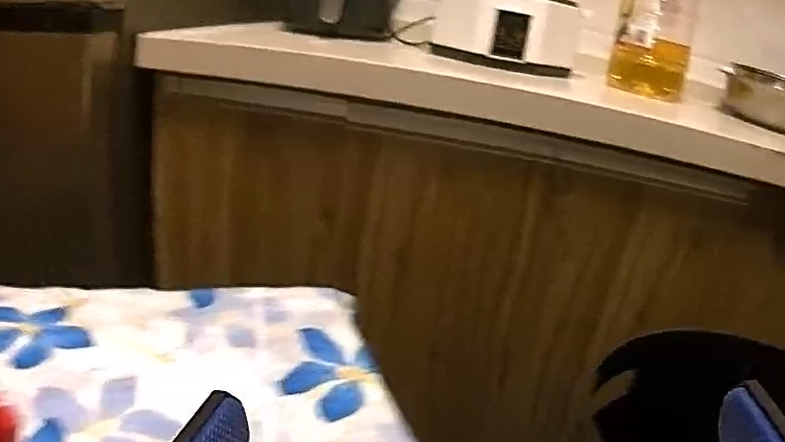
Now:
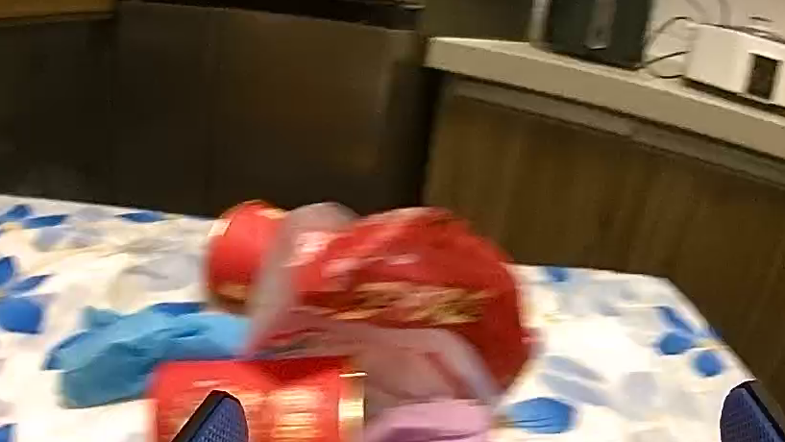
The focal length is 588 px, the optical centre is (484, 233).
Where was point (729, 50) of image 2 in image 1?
[472, 9]
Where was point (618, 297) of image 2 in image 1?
[261, 320]
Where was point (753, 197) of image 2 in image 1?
[489, 171]
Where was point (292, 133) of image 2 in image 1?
[16, 154]
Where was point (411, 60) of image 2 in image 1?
[119, 61]
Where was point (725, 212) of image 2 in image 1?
[459, 191]
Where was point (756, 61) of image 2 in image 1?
[502, 19]
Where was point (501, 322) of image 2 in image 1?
out of view
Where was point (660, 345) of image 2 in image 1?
[284, 382]
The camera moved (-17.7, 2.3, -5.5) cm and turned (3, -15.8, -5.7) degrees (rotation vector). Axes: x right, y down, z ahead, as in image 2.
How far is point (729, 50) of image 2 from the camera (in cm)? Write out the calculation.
Same point in image 1: (472, 9)
Lens distortion: too large to triangulate
Depth ≈ 97.9 cm
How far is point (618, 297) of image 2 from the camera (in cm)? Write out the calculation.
Same point in image 1: (261, 320)
Lens distortion: too large to triangulate
Depth ≈ 51.8 cm
